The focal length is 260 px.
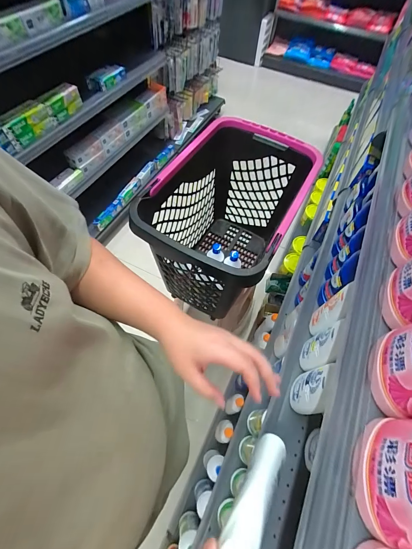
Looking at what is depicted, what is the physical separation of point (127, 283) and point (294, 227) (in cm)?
154.9

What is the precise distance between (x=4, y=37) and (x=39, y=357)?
1079mm

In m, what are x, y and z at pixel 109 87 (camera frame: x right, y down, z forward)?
(-0.466, -0.904, 1.244)

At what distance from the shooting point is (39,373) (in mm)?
190

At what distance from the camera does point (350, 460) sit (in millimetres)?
251

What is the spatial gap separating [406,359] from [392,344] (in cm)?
2.9

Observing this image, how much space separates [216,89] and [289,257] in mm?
1862

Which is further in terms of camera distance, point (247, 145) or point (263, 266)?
point (247, 145)

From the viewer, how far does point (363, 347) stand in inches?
13.00

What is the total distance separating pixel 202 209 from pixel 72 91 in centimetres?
73.5

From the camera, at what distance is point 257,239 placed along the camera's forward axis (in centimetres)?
118.7

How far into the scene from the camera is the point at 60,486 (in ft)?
0.64

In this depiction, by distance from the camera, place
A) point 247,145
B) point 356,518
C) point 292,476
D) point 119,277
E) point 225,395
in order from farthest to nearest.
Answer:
point 225,395 → point 247,145 → point 292,476 → point 119,277 → point 356,518

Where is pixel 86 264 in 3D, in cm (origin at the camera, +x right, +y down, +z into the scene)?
(-16.0, -1.3, 34.5)

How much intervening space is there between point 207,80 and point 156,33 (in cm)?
89.5

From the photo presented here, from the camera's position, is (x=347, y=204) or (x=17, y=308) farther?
(x=347, y=204)

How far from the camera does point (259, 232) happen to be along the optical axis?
1170mm

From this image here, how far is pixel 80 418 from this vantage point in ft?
0.72

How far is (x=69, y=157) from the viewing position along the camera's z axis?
131.7 centimetres

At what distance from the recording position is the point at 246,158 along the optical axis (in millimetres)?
948

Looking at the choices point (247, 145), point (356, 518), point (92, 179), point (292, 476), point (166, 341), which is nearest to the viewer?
point (356, 518)

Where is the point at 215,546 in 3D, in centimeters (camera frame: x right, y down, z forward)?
(1.1, 29.1, 27.5)

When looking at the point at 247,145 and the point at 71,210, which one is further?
the point at 247,145
